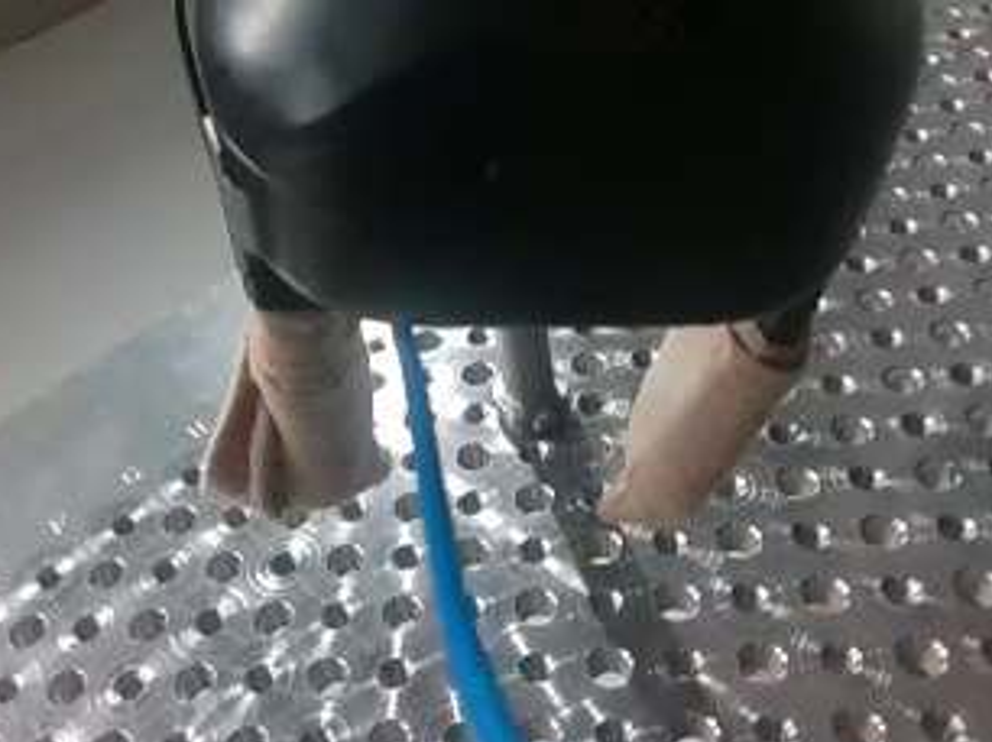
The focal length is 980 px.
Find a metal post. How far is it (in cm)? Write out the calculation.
Position in the image: (530, 400)
Endpoints: (500, 383), (555, 383)
Size in pixels = 555 - 500 = 55 px
Actual size ≈ 1.3 cm
Depth = focal length * actual size / size in pixels = 980 * 1.3 / 55 = 23.2 cm
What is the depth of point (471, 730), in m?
0.188
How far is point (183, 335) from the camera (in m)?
0.284
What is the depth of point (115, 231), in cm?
160.6
